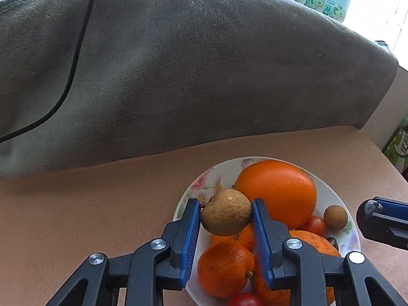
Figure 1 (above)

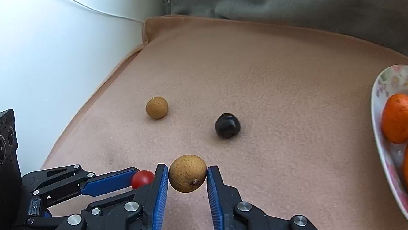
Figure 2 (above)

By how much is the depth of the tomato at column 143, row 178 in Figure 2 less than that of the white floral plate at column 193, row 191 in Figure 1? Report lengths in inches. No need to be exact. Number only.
1
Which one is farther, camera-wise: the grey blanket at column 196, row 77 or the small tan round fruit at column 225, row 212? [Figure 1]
grey blanket
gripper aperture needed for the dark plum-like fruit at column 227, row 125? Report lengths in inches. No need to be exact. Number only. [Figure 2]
1
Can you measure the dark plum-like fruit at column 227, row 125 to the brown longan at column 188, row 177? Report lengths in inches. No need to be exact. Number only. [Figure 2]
3
